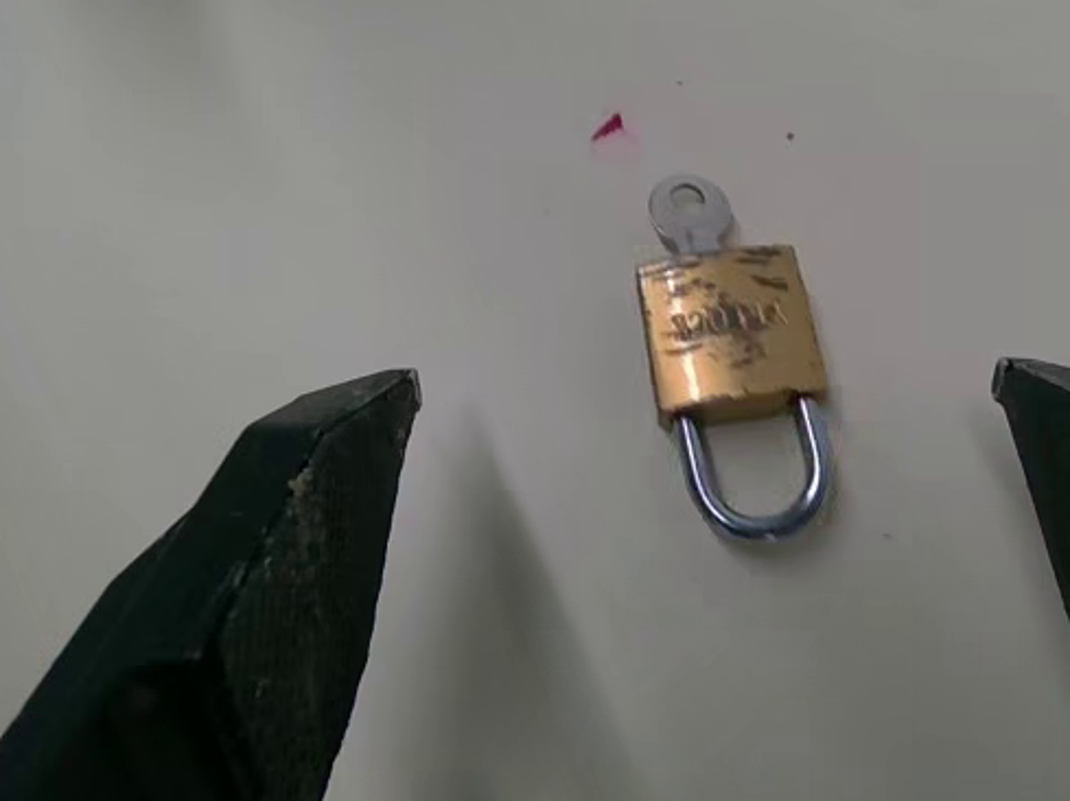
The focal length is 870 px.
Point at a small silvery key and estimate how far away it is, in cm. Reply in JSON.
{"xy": [688, 206], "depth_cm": 13.2}
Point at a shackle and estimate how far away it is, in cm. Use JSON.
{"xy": [756, 471], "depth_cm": 11.4}
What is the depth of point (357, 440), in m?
0.08
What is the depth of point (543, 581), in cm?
11.0
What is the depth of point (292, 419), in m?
0.08
